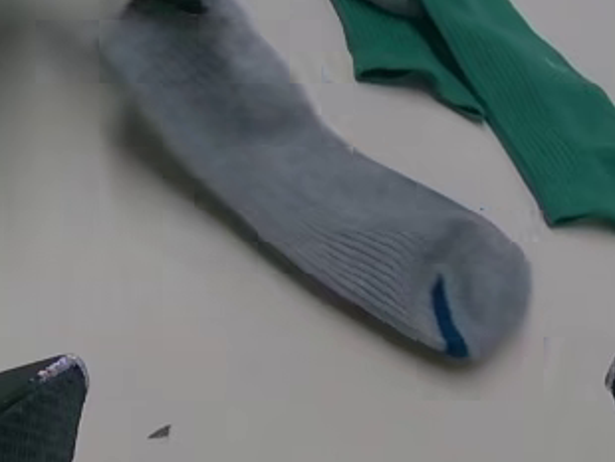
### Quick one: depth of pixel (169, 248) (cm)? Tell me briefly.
The camera sees pixel (169, 248) at a depth of 26.9 cm.

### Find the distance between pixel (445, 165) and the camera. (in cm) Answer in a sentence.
In this image, the depth of pixel (445, 165) is roughly 34.7 cm.

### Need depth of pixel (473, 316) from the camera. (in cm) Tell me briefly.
Pixel (473, 316) lies at roughly 27.2 cm from the camera.

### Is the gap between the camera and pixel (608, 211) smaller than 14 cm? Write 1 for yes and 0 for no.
0

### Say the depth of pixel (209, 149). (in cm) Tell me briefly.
Looking through the camera, pixel (209, 149) is about 29.2 cm away.

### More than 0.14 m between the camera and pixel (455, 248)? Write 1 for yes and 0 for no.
1

